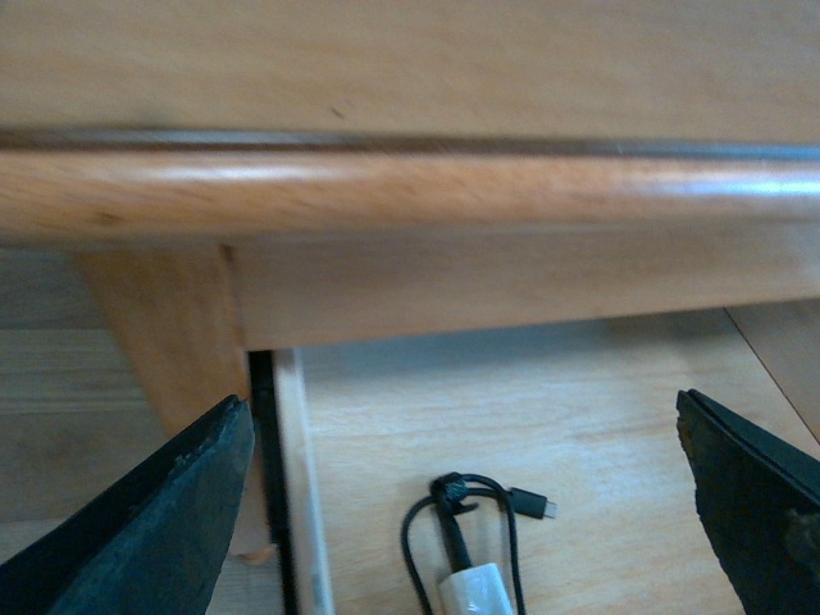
What move in the plane normal to the approach direction makes the tool tip face the charger at (482, 592) head-on?
(1) right 1 inch / down 7 inches (2) left 1 inch / up 7 inches (3) right 1 inch / up 7 inches (4) left 1 inch / down 7 inches
Answer: (1)
Would a 5.6 inches advance of the TCP along its approach vector fall short of the charger at (482, 592)?
(1) Yes (2) No
Answer: (2)
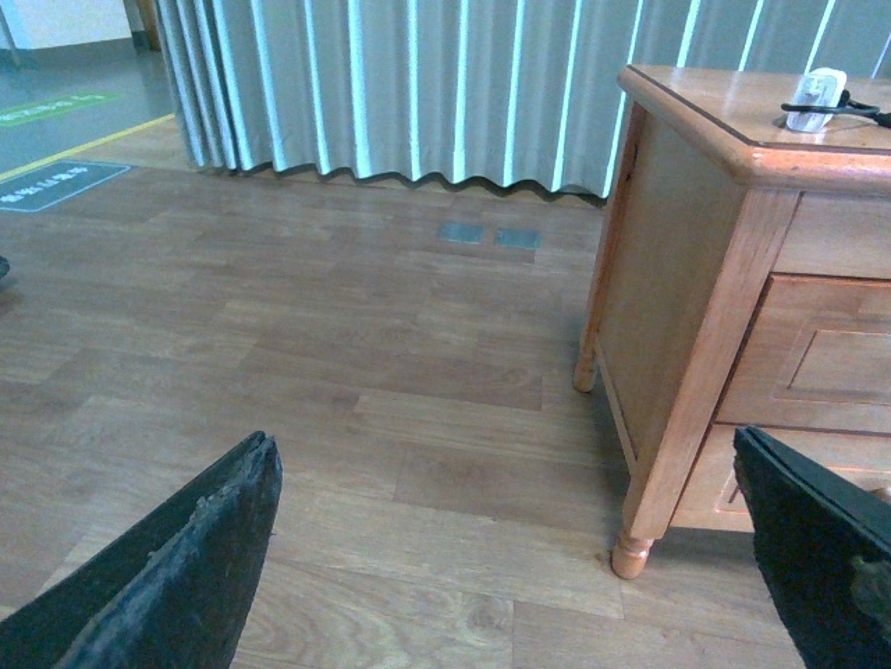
What move in the plane normal to the approach direction makes the tool tip face the charger at (822, 99) head-on?
(1) left 10 inches / down 1 inch (2) left 10 inches / up 1 inch (3) right 10 inches / up 1 inch (4) right 10 inches / down 1 inch
Answer: (3)
Would a 21 inches advance of the TCP along its approach vector fall short of the charger at (822, 99)?
(1) No (2) Yes
Answer: (1)
